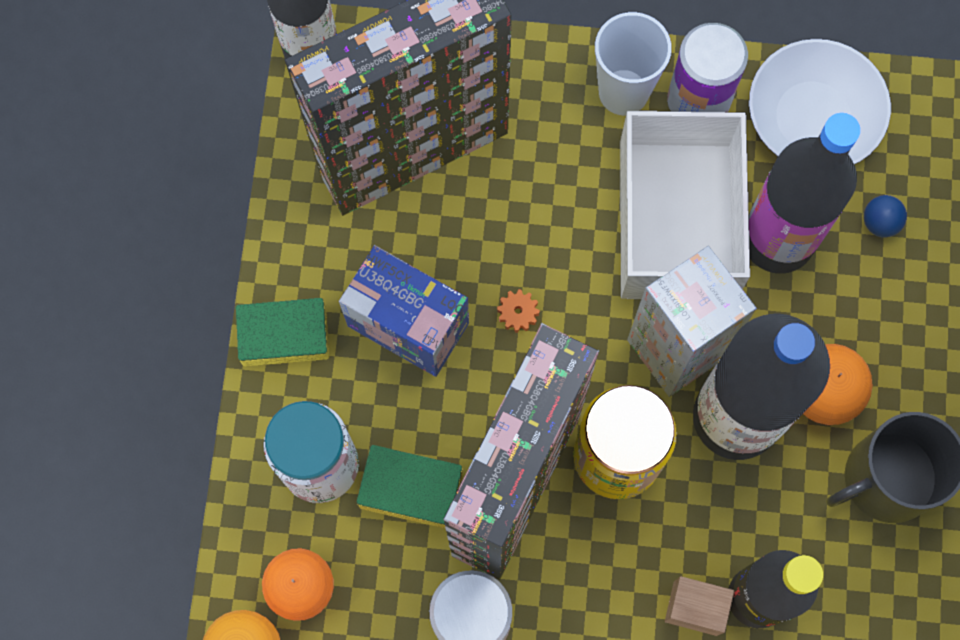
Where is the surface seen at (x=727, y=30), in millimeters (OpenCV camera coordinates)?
(242, -283, 1535)

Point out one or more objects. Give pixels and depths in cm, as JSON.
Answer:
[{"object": "ball", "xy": [885, 216], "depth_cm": 157.1}, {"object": "jar", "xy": [624, 441], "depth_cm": 141.1}]

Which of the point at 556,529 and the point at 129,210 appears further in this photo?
the point at 129,210

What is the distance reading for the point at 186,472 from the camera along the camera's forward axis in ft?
7.08

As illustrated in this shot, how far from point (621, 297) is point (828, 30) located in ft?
3.00

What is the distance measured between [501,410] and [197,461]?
38.65 inches

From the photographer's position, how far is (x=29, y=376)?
86.39 inches

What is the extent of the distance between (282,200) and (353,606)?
421 mm

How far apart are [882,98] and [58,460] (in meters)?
1.21

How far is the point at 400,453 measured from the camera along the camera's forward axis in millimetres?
1519

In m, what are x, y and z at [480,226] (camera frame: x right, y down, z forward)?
(0.001, -0.096, 1.614)

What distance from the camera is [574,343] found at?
129.1 centimetres

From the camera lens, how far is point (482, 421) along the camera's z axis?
156.2 cm

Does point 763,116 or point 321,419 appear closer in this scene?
point 321,419

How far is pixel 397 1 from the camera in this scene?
2.33 metres

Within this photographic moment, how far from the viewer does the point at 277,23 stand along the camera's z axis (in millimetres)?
1559

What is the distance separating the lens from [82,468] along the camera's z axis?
216.1 centimetres

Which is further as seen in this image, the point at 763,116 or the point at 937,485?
the point at 763,116
